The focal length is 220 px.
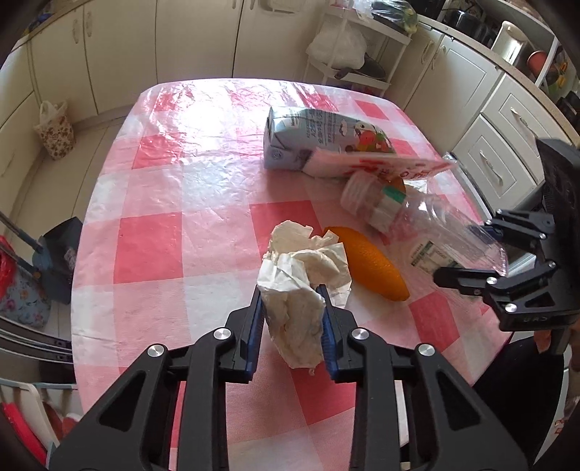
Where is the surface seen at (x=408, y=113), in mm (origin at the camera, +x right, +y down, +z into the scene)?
(567, -575, 830)

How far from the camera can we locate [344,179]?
0.734 ft

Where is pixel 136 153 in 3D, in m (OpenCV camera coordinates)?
(-0.159, -0.086, 0.183)

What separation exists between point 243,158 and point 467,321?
291 mm

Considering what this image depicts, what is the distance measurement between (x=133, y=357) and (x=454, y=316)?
271 mm

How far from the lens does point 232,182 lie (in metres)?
0.190

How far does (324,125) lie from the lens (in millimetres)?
179

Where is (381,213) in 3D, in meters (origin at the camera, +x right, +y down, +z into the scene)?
(0.071, -0.017, 0.161)

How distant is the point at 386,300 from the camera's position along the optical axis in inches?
6.43

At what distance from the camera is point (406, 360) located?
66mm

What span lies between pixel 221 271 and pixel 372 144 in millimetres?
168

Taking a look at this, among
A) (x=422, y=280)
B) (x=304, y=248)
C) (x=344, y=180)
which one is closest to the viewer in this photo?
(x=304, y=248)

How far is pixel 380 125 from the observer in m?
0.320

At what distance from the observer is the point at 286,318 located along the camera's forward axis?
10.5cm

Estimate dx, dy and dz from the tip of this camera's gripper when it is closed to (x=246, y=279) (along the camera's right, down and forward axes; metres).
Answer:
(-0.028, -0.005, 0.019)

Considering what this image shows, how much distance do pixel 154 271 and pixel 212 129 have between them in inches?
6.75

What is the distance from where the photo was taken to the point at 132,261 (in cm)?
13.3

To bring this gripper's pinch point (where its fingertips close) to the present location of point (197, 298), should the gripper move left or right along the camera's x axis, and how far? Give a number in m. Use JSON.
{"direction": "left", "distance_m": 0.059}

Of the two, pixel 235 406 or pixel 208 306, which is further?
pixel 208 306

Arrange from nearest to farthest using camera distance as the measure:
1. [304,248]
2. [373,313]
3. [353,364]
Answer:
1. [353,364]
2. [304,248]
3. [373,313]

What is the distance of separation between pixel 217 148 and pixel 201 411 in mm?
221

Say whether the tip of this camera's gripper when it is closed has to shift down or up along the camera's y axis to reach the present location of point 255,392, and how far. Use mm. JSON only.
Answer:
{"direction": "down", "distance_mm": 61}

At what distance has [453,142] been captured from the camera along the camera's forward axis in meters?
0.651

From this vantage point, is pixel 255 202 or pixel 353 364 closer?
pixel 353 364

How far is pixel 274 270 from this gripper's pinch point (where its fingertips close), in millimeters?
27

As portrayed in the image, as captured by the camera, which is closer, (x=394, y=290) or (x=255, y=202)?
(x=394, y=290)

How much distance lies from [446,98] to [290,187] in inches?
36.01
